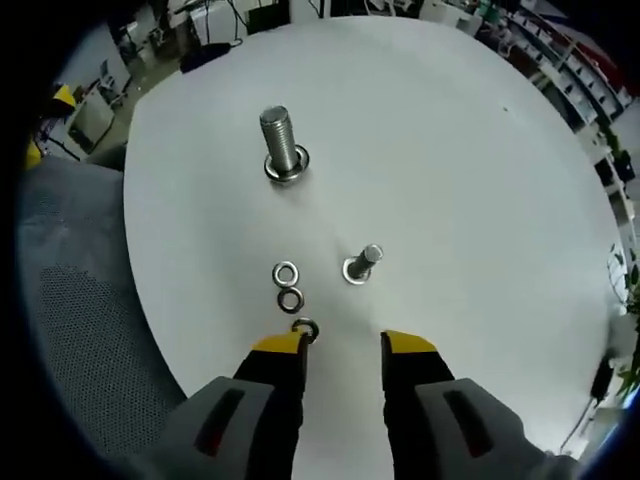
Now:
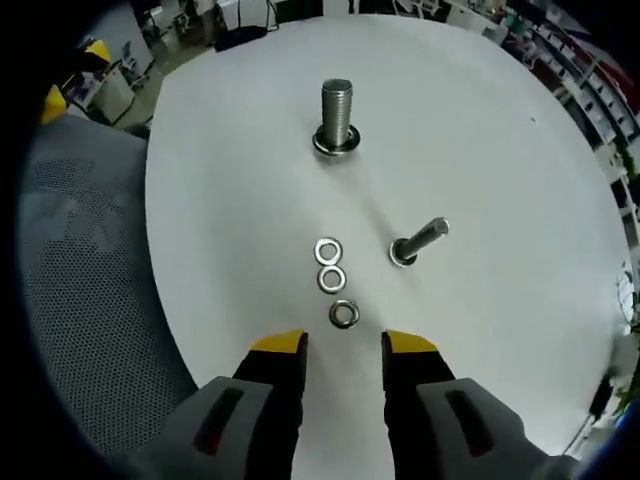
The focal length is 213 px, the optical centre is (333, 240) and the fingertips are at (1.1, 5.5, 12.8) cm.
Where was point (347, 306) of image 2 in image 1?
[308, 323]
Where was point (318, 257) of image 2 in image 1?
[277, 280]
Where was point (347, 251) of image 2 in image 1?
[303, 273]
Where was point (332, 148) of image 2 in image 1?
[283, 173]
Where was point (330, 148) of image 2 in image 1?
[281, 173]
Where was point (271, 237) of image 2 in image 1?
[235, 263]
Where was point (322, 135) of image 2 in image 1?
[272, 161]
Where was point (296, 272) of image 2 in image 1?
[259, 294]
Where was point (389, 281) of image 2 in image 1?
[345, 298]
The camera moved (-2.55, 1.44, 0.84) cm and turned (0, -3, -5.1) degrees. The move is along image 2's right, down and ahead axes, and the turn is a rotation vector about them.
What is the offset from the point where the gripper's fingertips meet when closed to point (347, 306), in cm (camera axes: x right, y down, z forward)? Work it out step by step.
Same point in image 1: (308, 323)
Lens distortion: too large to triangulate
Depth ≈ 13.5 cm
Right of the camera = (x - centre x) * depth / focal length = (347 - 333) * 13.5 / 213 = 0.9 cm
Down from the camera = (y - centre y) * depth / focal length = (306 - 240) * 13.5 / 213 = 4.2 cm
Offset = (right, down, depth) - fingertips = (0.9, 4.2, 13.5) - (1.1, 5.5, 12.8) = (-0.2, -1.3, 0.7) cm
Is that point where the fingertips would close? maybe
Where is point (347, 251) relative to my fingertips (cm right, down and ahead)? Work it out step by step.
Same point in image 1: (303, 273)
Lens distortion: small
Corrected for the turn = (303, 273) rotated by (0, 3, 5.1) degrees = (311, 271)
Parallax in x = 311 - 347 = -36 px
Pixels from centre = 311 - 333 = -22 px
Depth = (focal length * move right - pixels from centre * move ahead) / parallax = (213 * (-2.55) - (-22) * 0.84) / (-36) = (-543.15 - (-18.48)) / (-36) = -524.67 / (-36) = 14.6 cm
Right of the camera = (x - centre x) * depth / focal length = (347 - 333) * 14.6 / 213 = 1.0 cm
Down from the camera = (y - centre y) * depth / focal length = (251 - 240) * 14.6 / 213 = 0.8 cm
Offset = (right, down, depth) - fingertips = (1.0, 0.8, 14.6) - (1.1, 5.5, 12.8) = (-0.1, -4.7, 1.8) cm
Is that point where the fingertips would close? no
